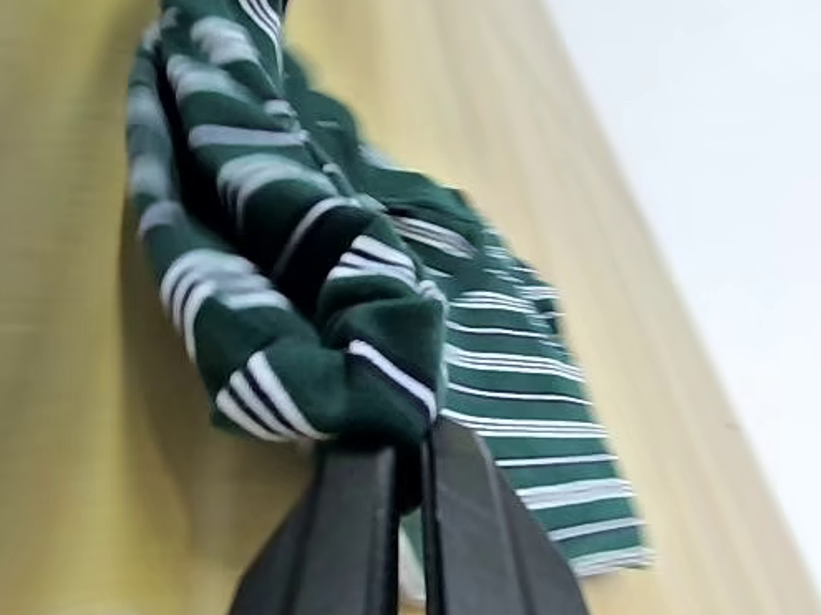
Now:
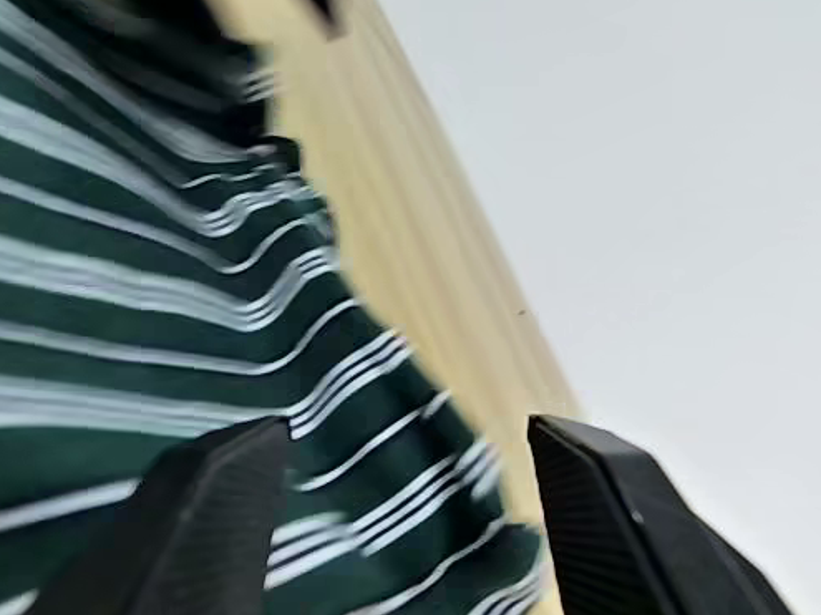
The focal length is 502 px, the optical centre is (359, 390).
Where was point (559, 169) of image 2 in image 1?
[797, 299]
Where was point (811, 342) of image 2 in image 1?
out of view
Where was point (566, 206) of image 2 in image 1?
[803, 331]
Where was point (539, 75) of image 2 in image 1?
[777, 221]
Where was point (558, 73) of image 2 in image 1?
[796, 220]
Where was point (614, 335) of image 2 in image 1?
out of view
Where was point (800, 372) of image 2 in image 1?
out of view
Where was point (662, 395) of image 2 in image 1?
out of view
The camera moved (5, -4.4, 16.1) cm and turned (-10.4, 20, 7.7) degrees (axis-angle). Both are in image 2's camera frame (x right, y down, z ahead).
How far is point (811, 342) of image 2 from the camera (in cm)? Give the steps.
Match in image 1: out of view, so can't triangulate
Estimated depth ≈ 46.4 cm
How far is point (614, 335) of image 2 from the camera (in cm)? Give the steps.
Match in image 1: out of view, so can't triangulate
Estimated depth ≈ 54.8 cm
